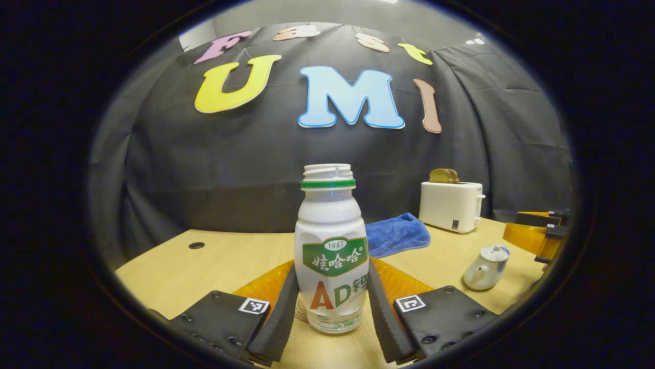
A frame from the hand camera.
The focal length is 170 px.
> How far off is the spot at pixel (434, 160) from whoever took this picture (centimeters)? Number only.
59.4
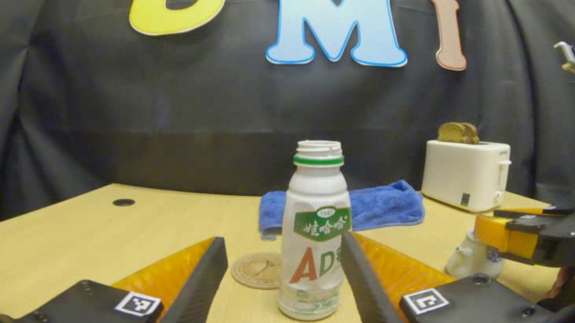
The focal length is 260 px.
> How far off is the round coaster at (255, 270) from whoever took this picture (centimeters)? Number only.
32.3
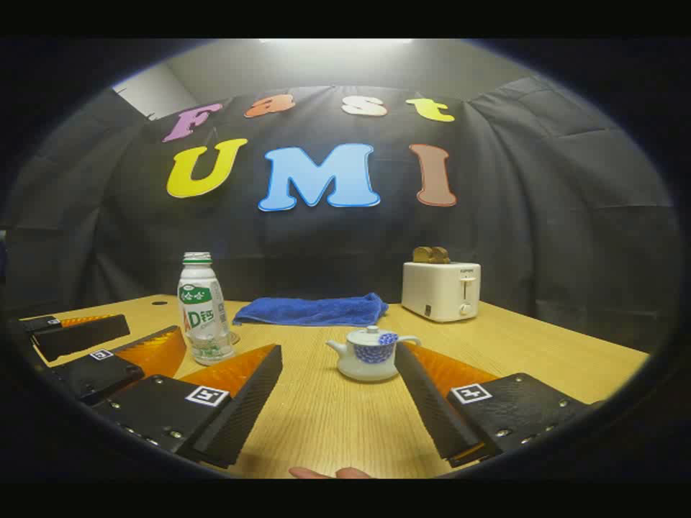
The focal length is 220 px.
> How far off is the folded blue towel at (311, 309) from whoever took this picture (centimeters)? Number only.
50.8
